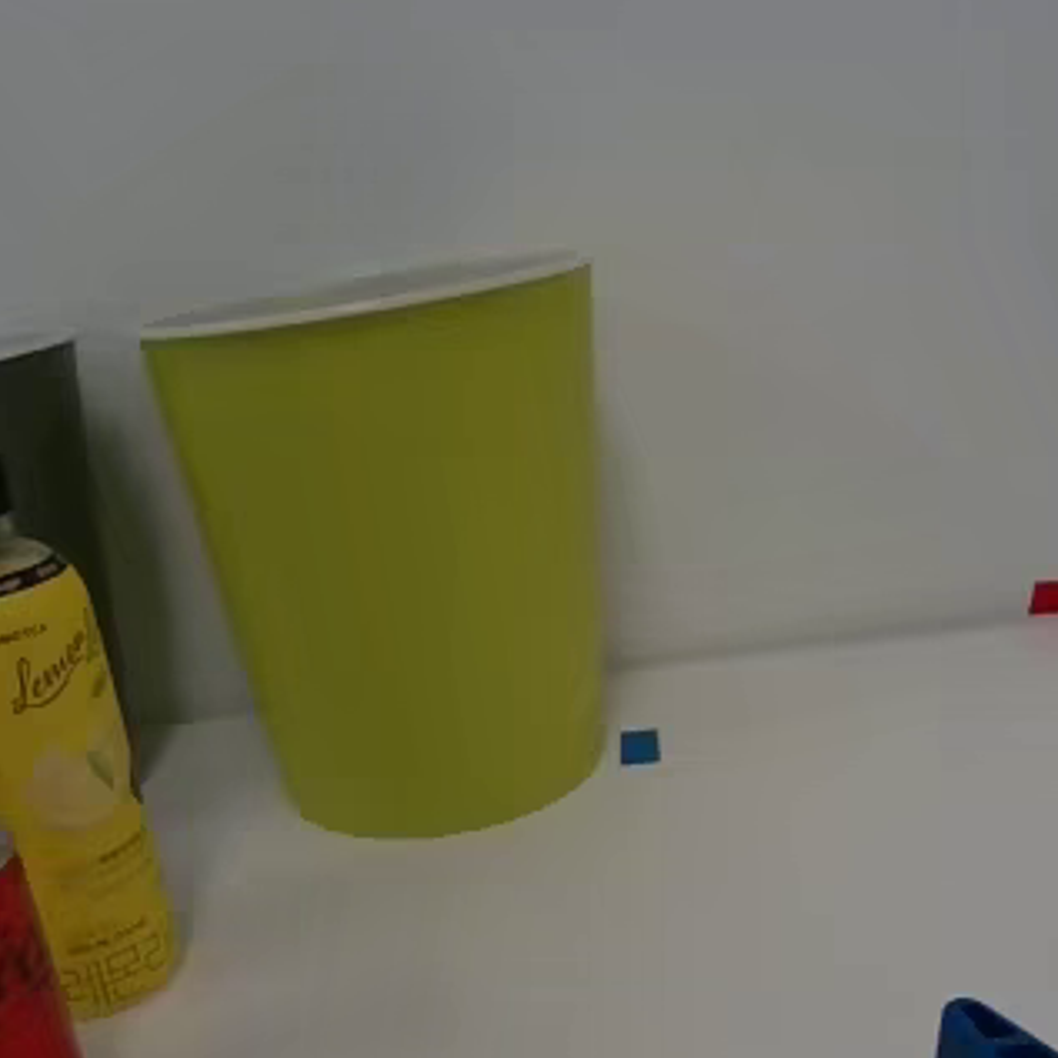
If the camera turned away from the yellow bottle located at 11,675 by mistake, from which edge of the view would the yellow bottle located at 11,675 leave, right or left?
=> Left.
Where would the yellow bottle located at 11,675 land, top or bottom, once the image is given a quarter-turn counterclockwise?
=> Bottom.
